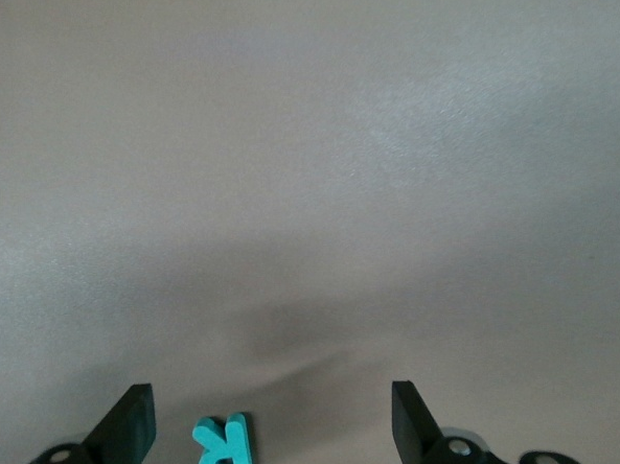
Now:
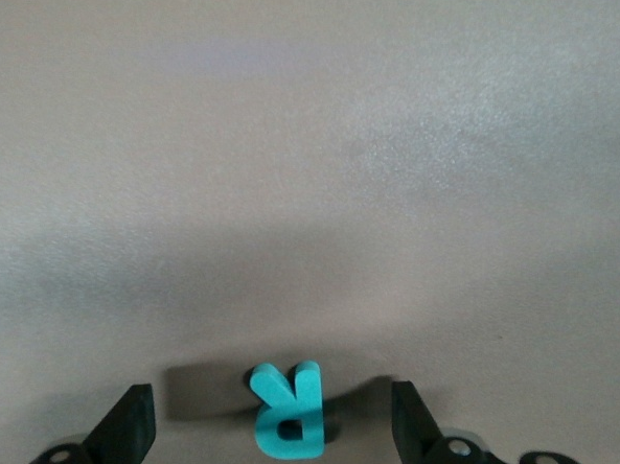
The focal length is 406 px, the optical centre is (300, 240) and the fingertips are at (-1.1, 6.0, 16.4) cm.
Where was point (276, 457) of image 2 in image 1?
out of view
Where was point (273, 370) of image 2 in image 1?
[210, 422]
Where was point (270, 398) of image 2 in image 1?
[207, 444]
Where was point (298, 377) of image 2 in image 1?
[227, 427]
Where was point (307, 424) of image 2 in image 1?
[237, 461]
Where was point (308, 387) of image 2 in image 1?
[235, 433]
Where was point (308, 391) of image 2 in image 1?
[235, 437]
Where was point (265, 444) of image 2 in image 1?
out of view
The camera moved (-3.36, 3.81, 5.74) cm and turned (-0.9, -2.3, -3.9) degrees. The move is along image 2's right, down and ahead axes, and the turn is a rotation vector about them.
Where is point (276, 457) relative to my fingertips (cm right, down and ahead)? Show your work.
Match in image 1: out of view, so can't triangulate
Depth: about 14.8 cm
Right of the camera = (x - centre x) * depth / focal length = (276 - 300) * 14.8 / 406 = -0.9 cm
Down from the camera = (y - centre y) * depth / focal length = (457 - 240) * 14.8 / 406 = 7.9 cm
Offset = (right, down, depth) - fingertips = (-0.9, 7.9, 14.8) - (-1.1, 6.0, 16.4) = (0.2, 1.9, -1.6) cm
If I closed now, would that point be between the fingertips? maybe
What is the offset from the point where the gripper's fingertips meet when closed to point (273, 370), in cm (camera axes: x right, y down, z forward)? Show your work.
Match in image 1: (210, 422)
Lens distortion: small
Without the rotation = (210, 422) rotated by (0.9, 2.3, 3.9) degrees = (216, 407)
Shift in x = 216 - 273 = -57 px
Pixels from centre = 216 - 300 = -84 px
Depth = (focal length * move right - pixels from centre * move ahead) / shift = (406 * (-3.36) - (-84) * 5.74) / (-57) = (-1364.16 - (-482.16)) / (-57) = -882 / (-57) = 15.5 cm
Right of the camera = (x - centre x) * depth / focal length = (273 - 300) * 15.5 / 406 = -1.0 cm
Down from the camera = (y - centre y) * depth / focal length = (370 - 240) * 15.5 / 406 = 5.0 cm
Offset = (right, down, depth) - fingertips = (-1.0, 5.0, 15.5) - (-1.1, 6.0, 16.4) = (0.1, -1.0, -0.9) cm
If I closed now, would that point be between the fingertips? maybe
